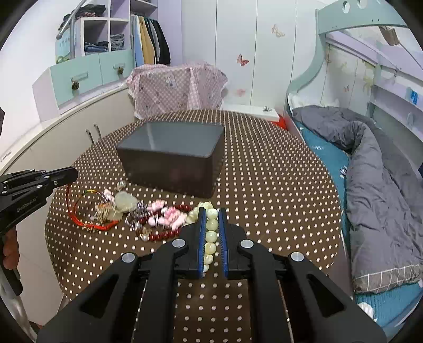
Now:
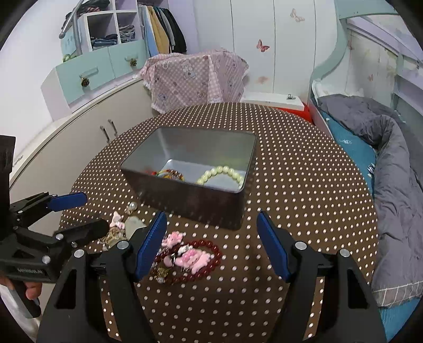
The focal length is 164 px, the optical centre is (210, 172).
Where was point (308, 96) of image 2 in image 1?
[284, 108]
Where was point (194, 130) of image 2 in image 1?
[176, 124]
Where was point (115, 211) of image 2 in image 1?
[106, 189]
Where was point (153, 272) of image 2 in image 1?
[139, 231]
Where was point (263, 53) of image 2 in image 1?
[243, 67]
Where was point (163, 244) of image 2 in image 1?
[148, 208]
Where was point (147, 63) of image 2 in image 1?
[133, 73]
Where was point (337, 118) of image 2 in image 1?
[310, 127]
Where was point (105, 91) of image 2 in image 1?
[92, 96]
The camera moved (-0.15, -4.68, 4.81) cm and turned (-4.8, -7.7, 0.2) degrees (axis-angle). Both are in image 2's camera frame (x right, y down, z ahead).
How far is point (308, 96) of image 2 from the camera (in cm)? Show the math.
Match in image 1: (284, 108)
Lens distortion: too large to triangulate
Depth ≈ 129.9 cm
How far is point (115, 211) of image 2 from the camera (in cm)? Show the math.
Match in image 1: (106, 189)
Lens distortion: too large to triangulate
Depth ≈ 20.3 cm
